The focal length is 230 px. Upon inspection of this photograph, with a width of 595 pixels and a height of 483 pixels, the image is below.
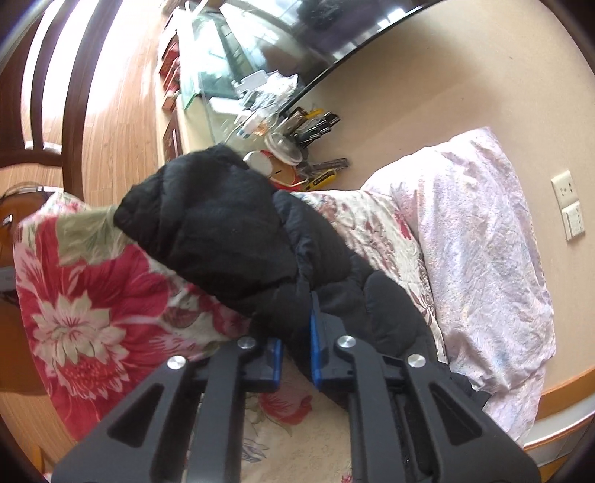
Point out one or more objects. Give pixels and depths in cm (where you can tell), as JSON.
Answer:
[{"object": "floral bedspread", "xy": [93, 297]}, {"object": "pale pink quilt", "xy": [483, 241], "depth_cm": 35.1}, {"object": "bed rail", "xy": [74, 111]}, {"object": "cluttered bedside table", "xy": [283, 148], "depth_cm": 66.5}]

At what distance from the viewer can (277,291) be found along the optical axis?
0.106 m

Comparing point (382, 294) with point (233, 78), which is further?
point (233, 78)

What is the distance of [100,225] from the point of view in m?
0.090

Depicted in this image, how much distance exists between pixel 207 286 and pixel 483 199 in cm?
51.4

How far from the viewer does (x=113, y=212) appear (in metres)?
0.099

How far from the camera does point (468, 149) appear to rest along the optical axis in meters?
0.371

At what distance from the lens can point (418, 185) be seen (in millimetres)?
384

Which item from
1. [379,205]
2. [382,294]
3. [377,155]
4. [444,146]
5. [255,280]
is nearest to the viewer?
[255,280]

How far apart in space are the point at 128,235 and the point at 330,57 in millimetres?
683

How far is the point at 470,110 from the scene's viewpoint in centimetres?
40.5

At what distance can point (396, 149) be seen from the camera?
1.924ft

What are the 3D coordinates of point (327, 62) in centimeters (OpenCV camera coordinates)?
(8.9, -52.0, 50.1)

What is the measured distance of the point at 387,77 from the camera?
1.766 ft

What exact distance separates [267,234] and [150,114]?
1.144m

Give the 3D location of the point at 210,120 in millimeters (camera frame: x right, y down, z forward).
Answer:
(-245, -350, 552)

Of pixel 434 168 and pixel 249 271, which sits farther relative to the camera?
pixel 434 168

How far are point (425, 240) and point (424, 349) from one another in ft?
0.826
